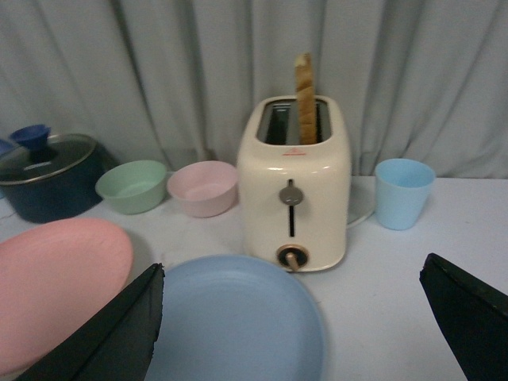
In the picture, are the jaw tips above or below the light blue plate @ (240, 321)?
above
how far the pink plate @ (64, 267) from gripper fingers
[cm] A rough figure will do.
approx. 45 cm
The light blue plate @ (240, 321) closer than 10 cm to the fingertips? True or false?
false
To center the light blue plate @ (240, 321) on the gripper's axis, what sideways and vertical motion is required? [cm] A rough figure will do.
left 2 cm and down 23 cm
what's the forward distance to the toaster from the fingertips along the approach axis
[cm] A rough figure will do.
approx. 21 cm
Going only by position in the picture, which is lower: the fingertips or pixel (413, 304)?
pixel (413, 304)
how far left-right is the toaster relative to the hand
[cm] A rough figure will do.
right 3 cm
